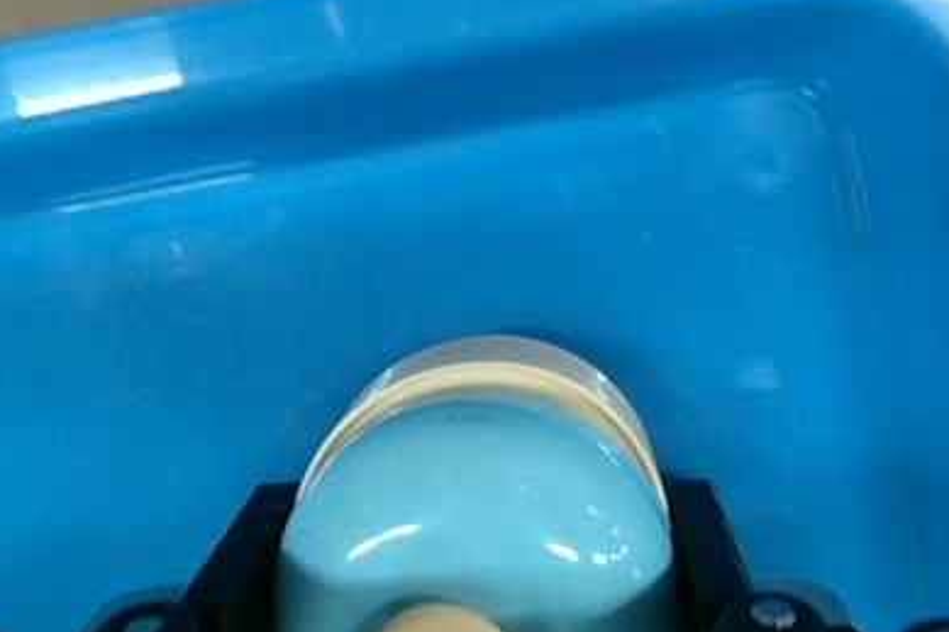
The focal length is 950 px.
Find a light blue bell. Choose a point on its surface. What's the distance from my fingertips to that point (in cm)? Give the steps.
Where the fingertips would meet: pixel (482, 520), depth ≈ 16.4 cm
Light blue bell: pixel (481, 545), depth ≈ 12.4 cm
Ahead = object depth − fingertip depth = 12.4 − 16.4 = -4.0 cm
Right of the fingertips ≈ 0.3 cm
Down from the fingertips ≈ -1.1 cm
Distance = √(ahead² + right² + down²) = √((-4.0)² + 0.3² + (-1.1)²) = 4.2 cm
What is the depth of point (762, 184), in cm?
15.4
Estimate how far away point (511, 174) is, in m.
0.157
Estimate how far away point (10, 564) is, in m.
0.163
